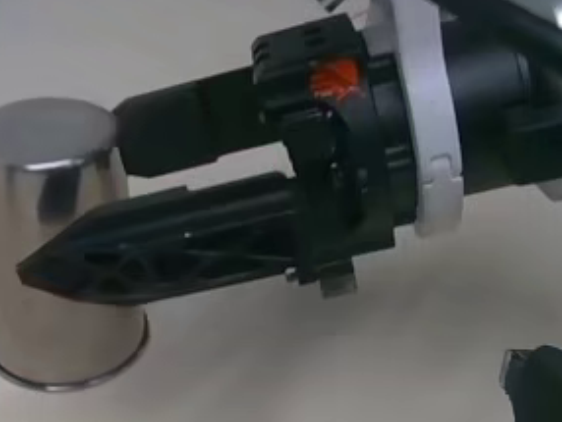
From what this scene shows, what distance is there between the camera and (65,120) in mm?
238

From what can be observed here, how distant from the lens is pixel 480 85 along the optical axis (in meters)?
0.196

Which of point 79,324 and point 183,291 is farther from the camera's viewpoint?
point 79,324

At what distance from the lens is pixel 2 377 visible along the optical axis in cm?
25.8

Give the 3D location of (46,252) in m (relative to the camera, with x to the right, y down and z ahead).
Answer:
(-0.061, 0.010, 0.197)

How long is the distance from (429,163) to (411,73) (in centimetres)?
2.1

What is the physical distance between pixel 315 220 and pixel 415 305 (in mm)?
120

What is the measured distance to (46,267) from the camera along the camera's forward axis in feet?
0.643

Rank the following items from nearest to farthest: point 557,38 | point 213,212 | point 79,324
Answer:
point 557,38
point 213,212
point 79,324

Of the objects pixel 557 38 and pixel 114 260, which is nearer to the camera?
pixel 557 38

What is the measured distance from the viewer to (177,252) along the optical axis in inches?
7.47

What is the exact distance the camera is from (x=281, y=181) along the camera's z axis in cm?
19.4

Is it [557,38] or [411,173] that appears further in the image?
[411,173]

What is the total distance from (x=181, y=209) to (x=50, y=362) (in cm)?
9.5

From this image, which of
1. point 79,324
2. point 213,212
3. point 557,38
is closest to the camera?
point 557,38

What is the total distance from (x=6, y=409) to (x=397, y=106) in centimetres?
15.9

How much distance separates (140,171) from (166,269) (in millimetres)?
88

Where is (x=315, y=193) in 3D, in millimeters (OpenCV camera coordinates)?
(8, -4, 191)

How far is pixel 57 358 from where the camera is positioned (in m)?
0.252

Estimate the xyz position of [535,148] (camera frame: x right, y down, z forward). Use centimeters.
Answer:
(6.0, -1.4, 19.8)

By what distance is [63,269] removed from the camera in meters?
0.195

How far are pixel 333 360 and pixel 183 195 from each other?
4.12 inches

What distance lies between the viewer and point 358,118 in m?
0.192
